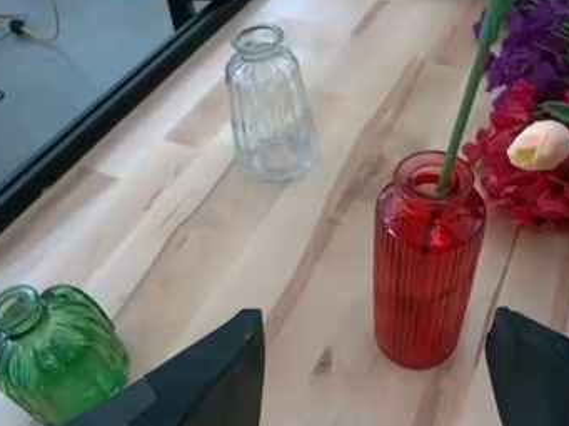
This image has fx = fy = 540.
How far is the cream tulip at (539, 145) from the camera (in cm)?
33.1
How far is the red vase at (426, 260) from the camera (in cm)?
25.4
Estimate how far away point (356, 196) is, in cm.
41.4
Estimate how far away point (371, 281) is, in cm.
36.2
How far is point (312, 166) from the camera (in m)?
0.44
